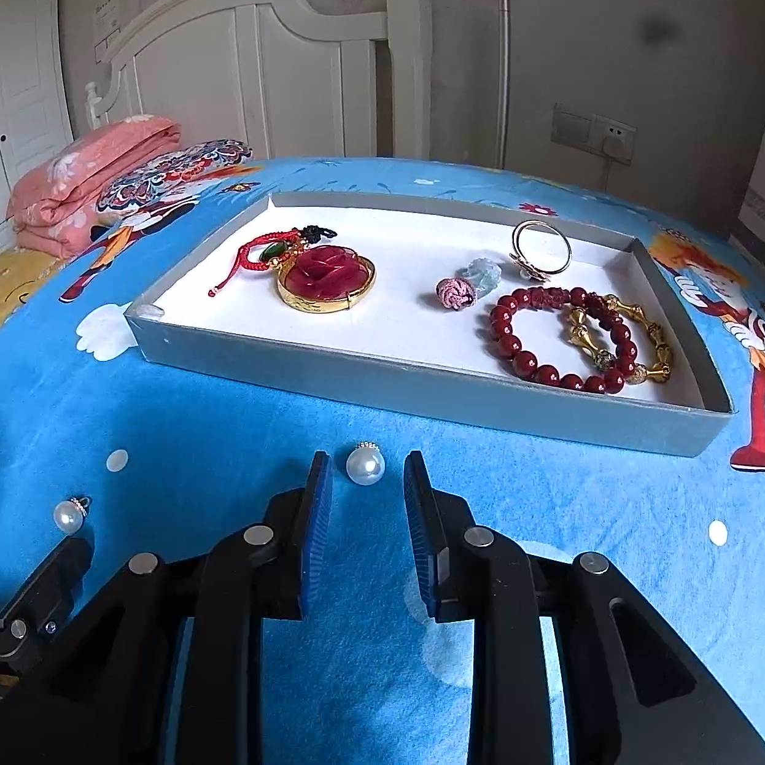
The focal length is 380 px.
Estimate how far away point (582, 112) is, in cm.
52.4
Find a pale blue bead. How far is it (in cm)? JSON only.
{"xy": [481, 272], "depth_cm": 20.7}
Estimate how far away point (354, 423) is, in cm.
15.4
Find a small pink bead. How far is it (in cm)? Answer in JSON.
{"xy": [454, 292], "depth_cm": 18.8}
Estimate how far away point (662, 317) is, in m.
0.176
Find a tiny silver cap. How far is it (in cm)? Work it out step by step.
Pixel: (365, 466)
Edge pixels: (365, 442), (365, 485)
Span in the image = 485 - 442 = 43 px
Real span: about 1.6 cm
Depth = focal length * real span / span in the image = 380 * 1.6 / 43 = 14.1 cm
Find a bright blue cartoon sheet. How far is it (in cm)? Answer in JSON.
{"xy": [578, 499], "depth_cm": 12.2}
